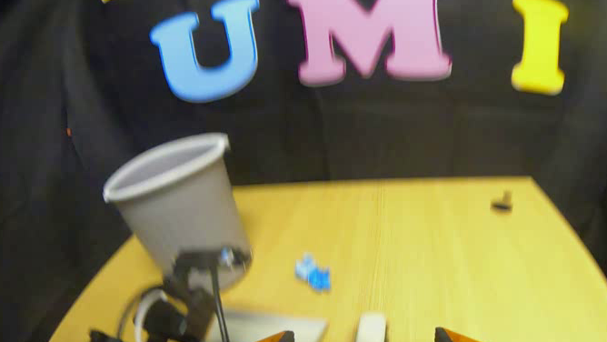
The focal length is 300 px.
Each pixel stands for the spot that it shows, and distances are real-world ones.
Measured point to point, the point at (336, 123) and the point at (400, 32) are 11.2 inches apart.
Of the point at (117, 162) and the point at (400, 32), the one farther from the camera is the point at (117, 162).
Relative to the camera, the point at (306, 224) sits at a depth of 24.4 inches.
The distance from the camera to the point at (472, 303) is 12.9 inches.
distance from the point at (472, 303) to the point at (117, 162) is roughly 42.6 inches
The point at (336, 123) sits 27.0 inches from the camera.
